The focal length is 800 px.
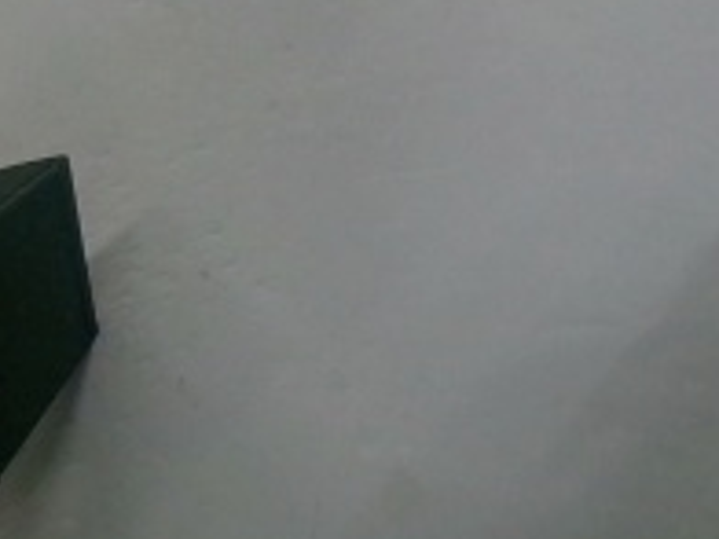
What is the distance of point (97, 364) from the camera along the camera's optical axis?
99 millimetres

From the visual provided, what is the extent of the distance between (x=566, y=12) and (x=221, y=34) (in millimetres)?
50

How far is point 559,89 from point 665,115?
0.60 inches

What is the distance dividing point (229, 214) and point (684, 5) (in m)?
0.073

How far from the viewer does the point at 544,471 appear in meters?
0.092

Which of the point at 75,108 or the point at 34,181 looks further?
the point at 75,108

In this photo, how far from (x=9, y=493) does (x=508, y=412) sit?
5.7 centimetres

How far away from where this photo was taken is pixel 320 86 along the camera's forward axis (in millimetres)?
110

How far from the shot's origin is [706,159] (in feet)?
0.342

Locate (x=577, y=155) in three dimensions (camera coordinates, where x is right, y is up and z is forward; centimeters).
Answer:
(3.0, 1.5, 10.5)

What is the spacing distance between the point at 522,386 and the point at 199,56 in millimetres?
64

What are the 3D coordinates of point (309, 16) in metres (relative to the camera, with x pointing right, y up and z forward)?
(-0.007, 0.037, 0.115)

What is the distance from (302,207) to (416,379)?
2.7cm

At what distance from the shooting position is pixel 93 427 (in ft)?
0.316

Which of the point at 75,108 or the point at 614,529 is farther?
the point at 75,108

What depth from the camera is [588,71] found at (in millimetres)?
110

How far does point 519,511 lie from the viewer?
0.296ft

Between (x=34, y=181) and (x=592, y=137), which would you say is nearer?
(x=34, y=181)

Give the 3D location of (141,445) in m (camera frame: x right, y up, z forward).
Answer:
(-0.025, -0.020, 0.095)

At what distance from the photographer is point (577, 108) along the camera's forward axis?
0.353 ft

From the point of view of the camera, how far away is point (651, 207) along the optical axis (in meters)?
0.102
